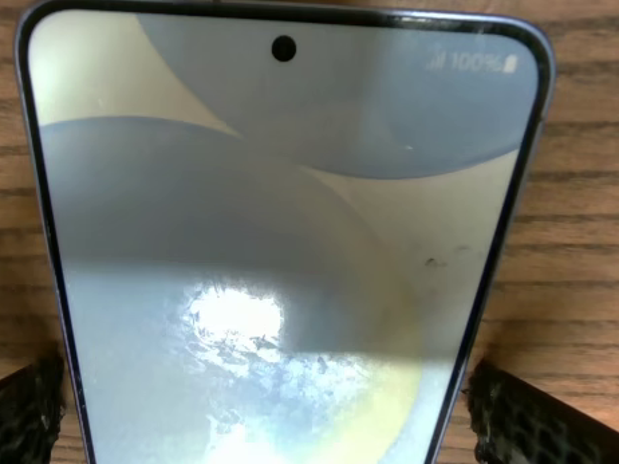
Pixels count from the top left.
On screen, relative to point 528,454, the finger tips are higher.
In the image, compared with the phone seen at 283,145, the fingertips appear lower.
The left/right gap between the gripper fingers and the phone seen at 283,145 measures 0.003 metres right.
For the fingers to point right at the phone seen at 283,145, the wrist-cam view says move up.
